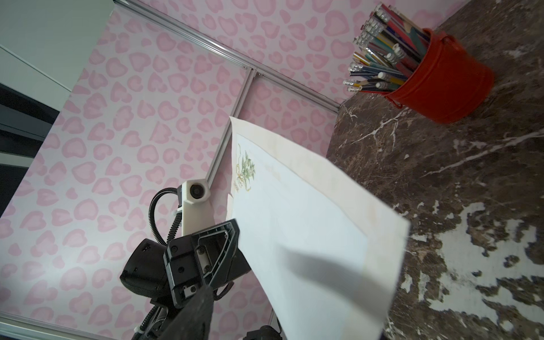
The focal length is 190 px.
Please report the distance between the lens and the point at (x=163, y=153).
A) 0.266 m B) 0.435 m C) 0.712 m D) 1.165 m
C
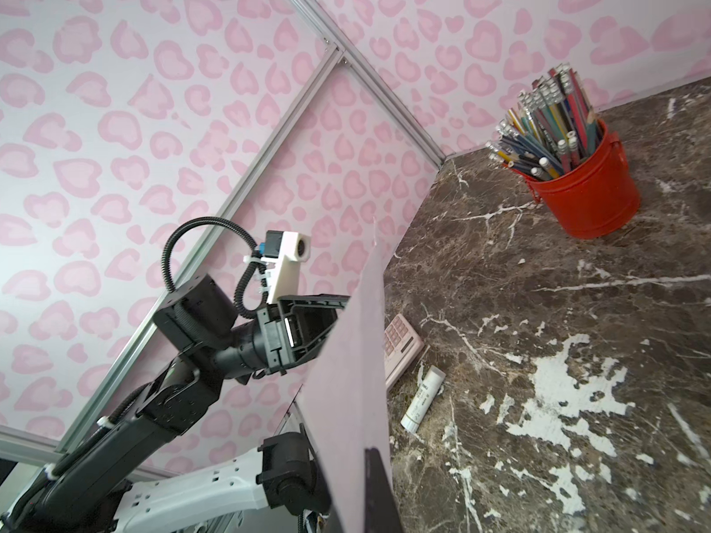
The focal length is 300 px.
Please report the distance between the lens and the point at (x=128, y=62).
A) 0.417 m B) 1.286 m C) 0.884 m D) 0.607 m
D
